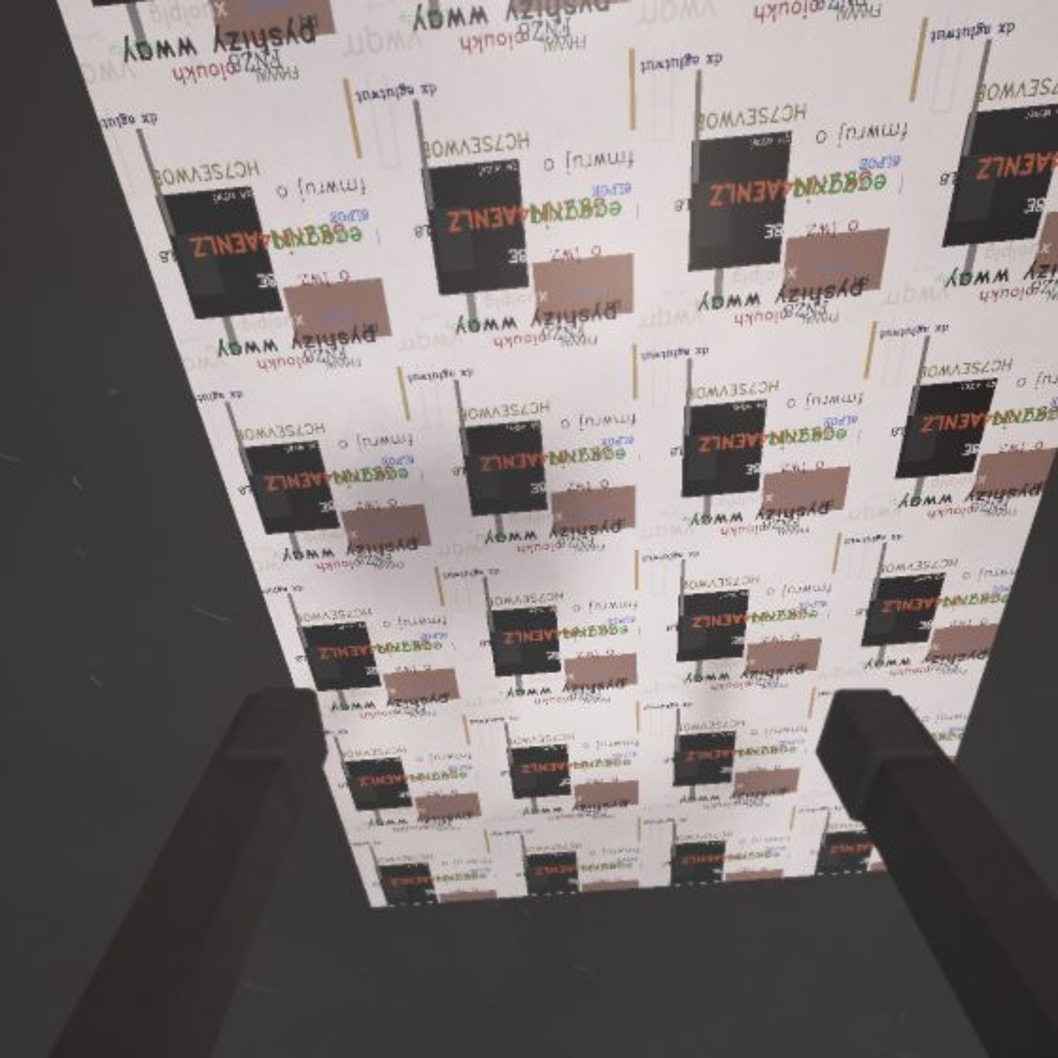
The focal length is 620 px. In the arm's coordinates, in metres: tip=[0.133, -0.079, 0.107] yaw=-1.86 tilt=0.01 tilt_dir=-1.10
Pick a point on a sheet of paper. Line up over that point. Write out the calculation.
Sheet of paper: pixel (605, 393)
Going straight down, the gripper lands at: (554, 543)
Error right in the picture: about 0.011 m
Error up in the picture: about 0.041 m
Picture right, in the arm's axes = (cos(yaw), sin(yaw)) = (cos(-1.86), sin(-1.86)) = (-0.285, -0.958)
Picture up, in the arm's axes = (-sin(yaw), cos(yaw)) = (0.958, -0.285)
Move = error right * picture right + error up * picture up = 0.011 * (-0.285, -0.958) + 0.041 * (0.958, -0.285) = (0.036, -0.022) m
Target = tip + move = (0.133, -0.079) + (0.036, -0.022) = (0.169, -0.101) m
Length of the move = sqrt(0.036^2 + (-0.022)^2) = 0.042 m
Lined up before moving (within 0.02 m)? 0.042 >= 0.02, so no
